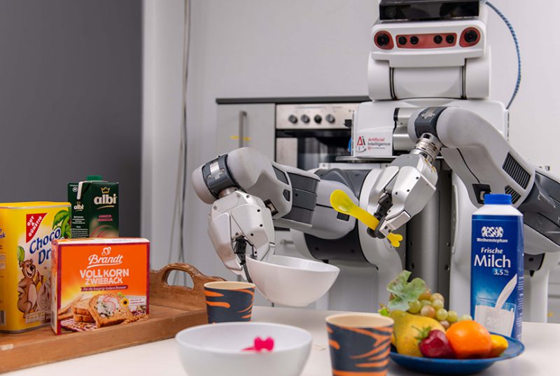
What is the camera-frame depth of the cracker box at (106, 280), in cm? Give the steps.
Edge pixels: (50, 286), (149, 286)
True size across the line of sight ≈ 14.9 cm
Size in pixels = 149 - 50 = 99 px
Focal length ≈ 580 px
Depth = focal length × true size / size in pixels = 580 × 14.9 / 99 = 87.3 cm
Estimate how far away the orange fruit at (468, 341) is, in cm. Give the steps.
Edge pixels: (447, 339), (491, 339)
True size across the line of sight ≈ 5.4 cm
Size in pixels = 491 - 447 = 44 px
Depth = focal length × true size / size in pixels = 580 × 5.4 / 44 = 71.2 cm
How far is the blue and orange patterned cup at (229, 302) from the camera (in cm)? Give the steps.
Edge pixels: (204, 300), (254, 300)
True size across the line of sight ≈ 7.1 cm
Size in pixels = 254 - 204 = 50 px
Depth = focal length × true size / size in pixels = 580 × 7.1 / 50 = 82.4 cm
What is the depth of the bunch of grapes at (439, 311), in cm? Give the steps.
Edge pixels: (418, 296), (470, 319)
True size across the line of sight ≈ 7.7 cm
Size in pixels = √((470 - 418)² + (319 - 296)²) = 57 px
Depth = focal length × true size / size in pixels = 580 × 7.7 / 57 = 78.4 cm
